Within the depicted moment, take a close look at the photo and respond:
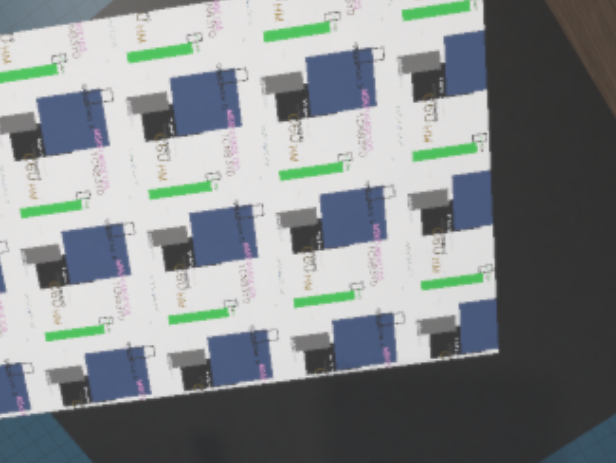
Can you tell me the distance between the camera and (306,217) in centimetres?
40.4

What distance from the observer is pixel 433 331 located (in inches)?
16.71

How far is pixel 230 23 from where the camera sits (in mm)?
384

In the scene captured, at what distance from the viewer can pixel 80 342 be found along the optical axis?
0.396 meters

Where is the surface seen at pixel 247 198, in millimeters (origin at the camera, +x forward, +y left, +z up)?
(398, 34, 18)

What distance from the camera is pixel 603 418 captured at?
447 millimetres

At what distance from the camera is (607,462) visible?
0.453m

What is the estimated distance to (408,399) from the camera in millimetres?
429

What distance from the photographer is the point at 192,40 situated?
38.2 cm

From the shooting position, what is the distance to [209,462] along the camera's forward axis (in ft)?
1.369
